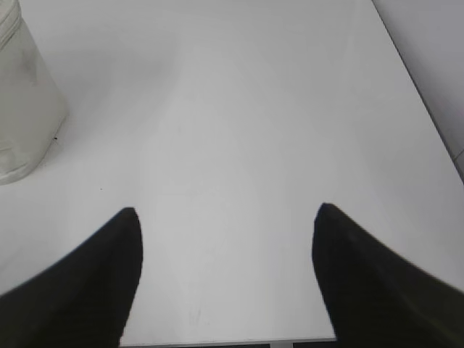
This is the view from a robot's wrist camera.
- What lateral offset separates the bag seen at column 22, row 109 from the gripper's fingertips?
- 182 millimeters to the left
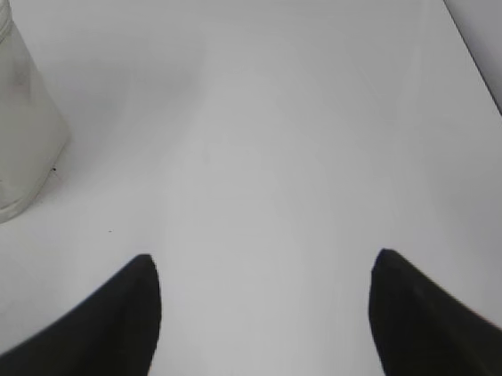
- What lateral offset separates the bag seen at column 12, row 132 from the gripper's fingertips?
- 182 millimeters to the left
